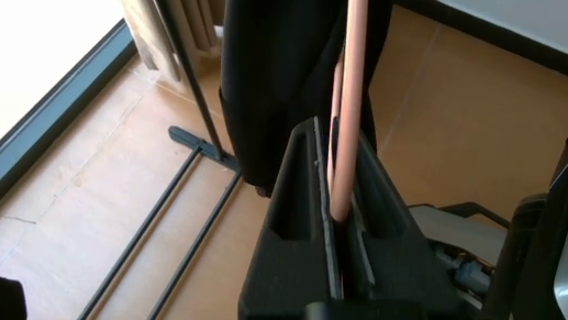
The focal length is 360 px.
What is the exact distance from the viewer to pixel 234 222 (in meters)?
1.105

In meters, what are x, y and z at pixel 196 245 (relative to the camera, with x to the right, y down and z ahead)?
(-0.255, 0.249, 1.069)

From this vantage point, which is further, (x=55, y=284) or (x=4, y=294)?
(x=55, y=284)

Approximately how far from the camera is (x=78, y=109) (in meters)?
1.240

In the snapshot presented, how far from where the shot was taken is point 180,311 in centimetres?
101.7

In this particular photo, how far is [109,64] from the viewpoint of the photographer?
4.193ft

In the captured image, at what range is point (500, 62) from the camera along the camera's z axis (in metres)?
1.319

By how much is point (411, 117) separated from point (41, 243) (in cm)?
123.0

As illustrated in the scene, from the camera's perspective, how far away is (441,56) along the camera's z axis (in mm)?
1335

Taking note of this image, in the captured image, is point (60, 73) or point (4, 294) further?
point (60, 73)

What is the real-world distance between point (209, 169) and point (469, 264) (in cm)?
79.4

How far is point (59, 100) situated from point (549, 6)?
1.673 meters

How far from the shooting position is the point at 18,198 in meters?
1.130

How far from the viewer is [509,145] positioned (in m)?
1.188

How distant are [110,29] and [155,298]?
3.187ft

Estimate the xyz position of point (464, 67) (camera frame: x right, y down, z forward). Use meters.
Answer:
(0.685, -0.351, 1.313)

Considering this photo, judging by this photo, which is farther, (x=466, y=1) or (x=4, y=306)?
(x=466, y=1)

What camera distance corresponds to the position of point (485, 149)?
1.185m

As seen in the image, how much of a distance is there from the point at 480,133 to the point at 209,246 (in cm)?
97.5

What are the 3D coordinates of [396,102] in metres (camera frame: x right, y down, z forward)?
(0.402, -0.206, 1.260)

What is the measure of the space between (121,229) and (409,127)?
0.980 m
